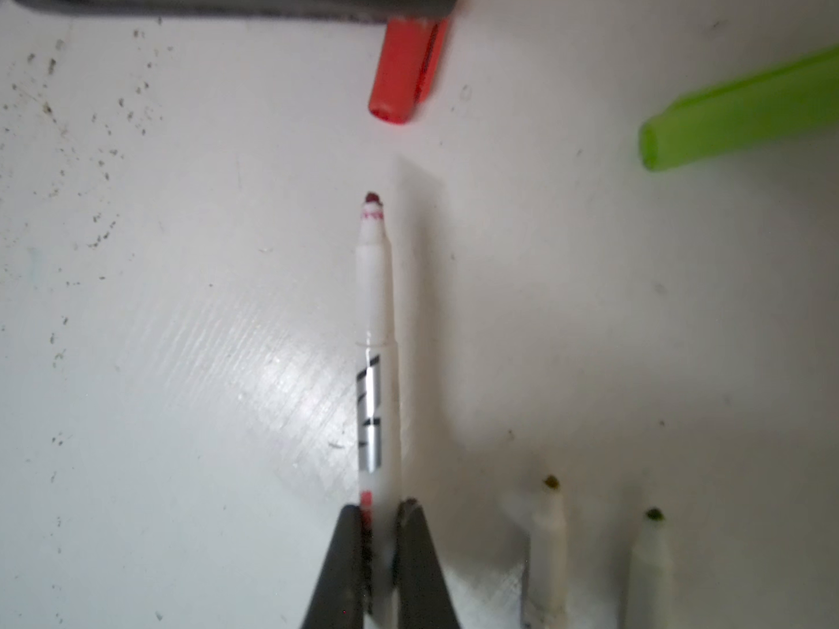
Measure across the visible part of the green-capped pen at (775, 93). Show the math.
Real span ≈ 1.3 cm
Endpoints: (768, 70), (788, 134)
Span in the image = √((788 - 768)² + (134 - 70)²) = 67 px
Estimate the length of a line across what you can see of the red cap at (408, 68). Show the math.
Real span ≈ 1.4 cm
Endpoints: (379, 61), (434, 74)
Span in the image = √((434 - 379)² + (74 - 61)²) = 57 px
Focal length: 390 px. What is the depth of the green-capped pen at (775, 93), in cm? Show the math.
Distance from the camera = focal length · real span / span in the image = 390 · 1.3 / 67 = 7.6 cm
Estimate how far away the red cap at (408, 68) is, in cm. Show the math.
Distance from the camera = focal length · real span / span in the image = 390 · 1.4 / 57 = 9.6 cm
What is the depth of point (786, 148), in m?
0.08
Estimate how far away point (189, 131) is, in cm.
11.8
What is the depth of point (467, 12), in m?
0.10
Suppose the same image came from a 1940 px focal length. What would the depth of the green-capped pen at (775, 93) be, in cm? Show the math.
Distance from the camera = focal length · real span / span in the image = 1940 · 1.3 / 67 = 37.6 cm
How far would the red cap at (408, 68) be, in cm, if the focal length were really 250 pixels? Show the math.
Distance from the camera = focal length · real span / span in the image = 250 · 1.4 / 57 = 6.1 cm
